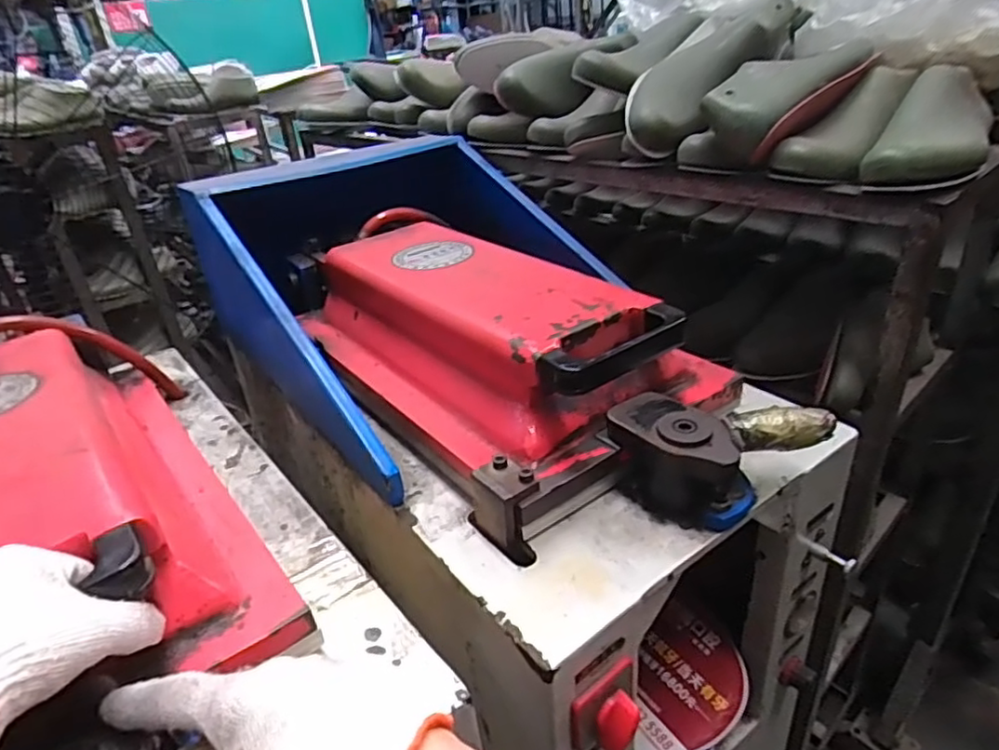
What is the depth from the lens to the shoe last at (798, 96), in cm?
66.8
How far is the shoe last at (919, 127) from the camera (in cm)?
60.7
